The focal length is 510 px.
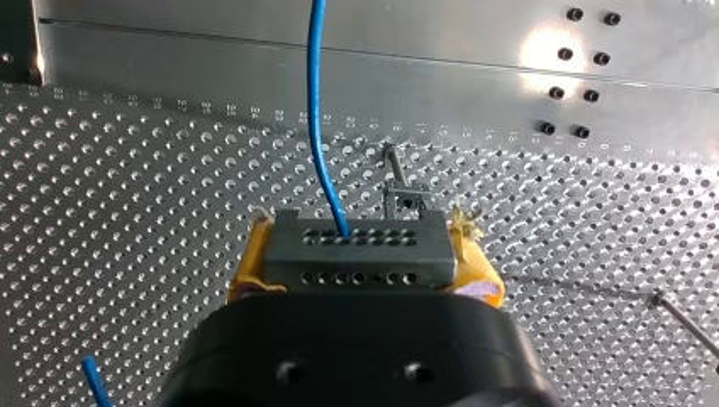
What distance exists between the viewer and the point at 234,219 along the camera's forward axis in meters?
0.49

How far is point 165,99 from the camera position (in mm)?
446

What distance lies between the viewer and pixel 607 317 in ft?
1.75

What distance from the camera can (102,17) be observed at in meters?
0.42

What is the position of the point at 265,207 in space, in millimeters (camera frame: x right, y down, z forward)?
(-92, -9, 488)

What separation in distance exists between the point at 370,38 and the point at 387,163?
4.29 inches

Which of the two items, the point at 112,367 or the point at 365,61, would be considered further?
the point at 112,367

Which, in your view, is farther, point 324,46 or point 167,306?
point 167,306

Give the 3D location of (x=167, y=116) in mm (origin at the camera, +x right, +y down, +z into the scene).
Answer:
(-172, -90, 452)

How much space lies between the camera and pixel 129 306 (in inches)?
20.75

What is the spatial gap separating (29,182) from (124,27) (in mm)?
175

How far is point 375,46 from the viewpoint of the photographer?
431 millimetres

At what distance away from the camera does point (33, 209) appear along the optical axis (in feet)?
1.60

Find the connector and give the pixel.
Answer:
[356,246]

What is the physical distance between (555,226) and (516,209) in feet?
0.14

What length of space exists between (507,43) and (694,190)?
22.9cm

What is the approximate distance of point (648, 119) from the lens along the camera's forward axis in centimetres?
45.4

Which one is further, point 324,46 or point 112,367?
point 112,367
